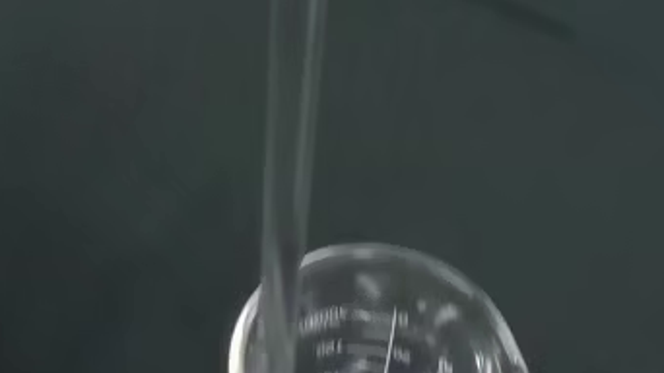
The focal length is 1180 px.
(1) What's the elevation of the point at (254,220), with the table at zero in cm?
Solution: Its height is 0.0 cm.
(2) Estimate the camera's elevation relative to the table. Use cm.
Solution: It's 33.9 cm up.
